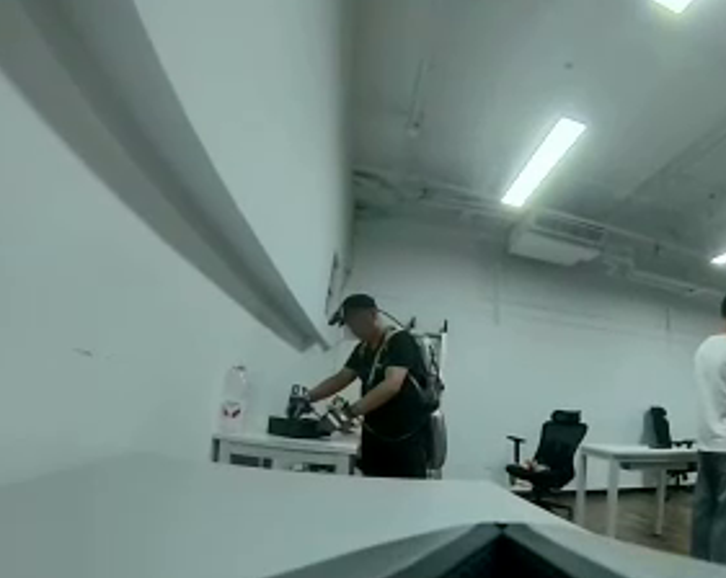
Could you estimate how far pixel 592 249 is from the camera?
3599 mm

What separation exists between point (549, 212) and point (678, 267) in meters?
2.314

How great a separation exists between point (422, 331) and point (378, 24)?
8.844 ft

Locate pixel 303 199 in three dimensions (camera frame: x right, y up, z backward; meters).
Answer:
(-0.307, 0.448, -2.039)

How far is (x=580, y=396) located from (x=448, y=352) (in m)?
1.563

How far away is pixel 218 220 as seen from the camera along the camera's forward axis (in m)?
1.323

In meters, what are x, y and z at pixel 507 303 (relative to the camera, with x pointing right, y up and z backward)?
(1.536, -0.141, -3.995)

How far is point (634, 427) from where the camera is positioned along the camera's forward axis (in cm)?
350.2

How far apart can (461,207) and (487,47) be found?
1750mm

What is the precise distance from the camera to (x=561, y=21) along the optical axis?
1941 millimetres

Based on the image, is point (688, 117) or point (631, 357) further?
point (631, 357)

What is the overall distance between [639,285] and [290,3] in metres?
4.751

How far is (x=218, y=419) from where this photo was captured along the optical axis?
155.6 cm

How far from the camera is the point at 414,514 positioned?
2.427ft

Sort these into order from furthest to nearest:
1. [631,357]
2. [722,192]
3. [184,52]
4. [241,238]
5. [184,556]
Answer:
[631,357] > [722,192] > [241,238] > [184,52] > [184,556]

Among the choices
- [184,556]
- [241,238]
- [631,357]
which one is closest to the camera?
[184,556]

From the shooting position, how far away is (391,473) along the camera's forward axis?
1.961 meters

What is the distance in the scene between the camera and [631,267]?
3.657 m

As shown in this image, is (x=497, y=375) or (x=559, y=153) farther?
(x=497, y=375)

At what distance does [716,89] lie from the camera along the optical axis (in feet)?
6.068

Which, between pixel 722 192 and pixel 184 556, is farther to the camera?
pixel 722 192

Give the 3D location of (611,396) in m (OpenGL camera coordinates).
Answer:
(2.711, -1.201, -3.626)

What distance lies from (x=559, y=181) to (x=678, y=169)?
3.751 feet
